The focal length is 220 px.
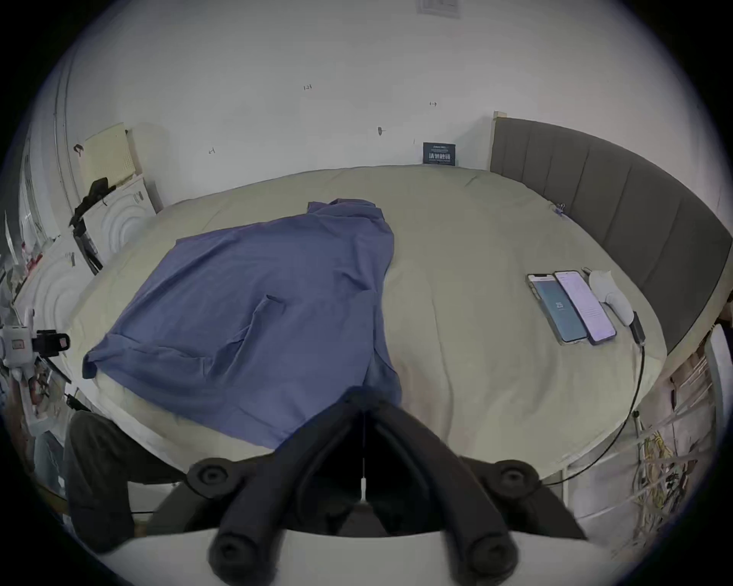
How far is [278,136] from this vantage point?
2.887ft

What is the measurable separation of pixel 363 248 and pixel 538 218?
0.486 metres

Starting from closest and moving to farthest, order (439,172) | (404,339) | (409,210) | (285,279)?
(404,339)
(285,279)
(409,210)
(439,172)

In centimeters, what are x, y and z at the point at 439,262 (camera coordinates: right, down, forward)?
(12.3, -5.2, 34.9)

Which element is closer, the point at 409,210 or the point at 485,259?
the point at 485,259

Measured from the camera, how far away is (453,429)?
17.6 centimetres

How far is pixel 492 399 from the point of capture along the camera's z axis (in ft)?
0.625

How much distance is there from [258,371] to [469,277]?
0.326 meters

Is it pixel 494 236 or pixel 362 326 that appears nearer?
pixel 362 326

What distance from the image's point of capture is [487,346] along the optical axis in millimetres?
235

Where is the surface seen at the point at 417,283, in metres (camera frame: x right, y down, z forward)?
(0.076, -0.015, 0.318)

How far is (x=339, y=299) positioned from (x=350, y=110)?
1037mm

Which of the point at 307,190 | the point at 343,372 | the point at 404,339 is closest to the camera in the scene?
the point at 343,372

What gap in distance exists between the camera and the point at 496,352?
0.229 metres

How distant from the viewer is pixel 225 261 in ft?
1.250

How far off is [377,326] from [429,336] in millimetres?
65

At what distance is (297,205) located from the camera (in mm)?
580

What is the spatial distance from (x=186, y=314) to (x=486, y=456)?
1.540 feet

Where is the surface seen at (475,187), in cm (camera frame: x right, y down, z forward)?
(36.7, -35.8, 62.1)

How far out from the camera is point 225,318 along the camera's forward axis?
0.910ft

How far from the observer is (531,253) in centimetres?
35.1

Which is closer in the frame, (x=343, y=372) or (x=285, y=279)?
(x=343, y=372)

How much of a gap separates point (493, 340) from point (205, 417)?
36.3 centimetres
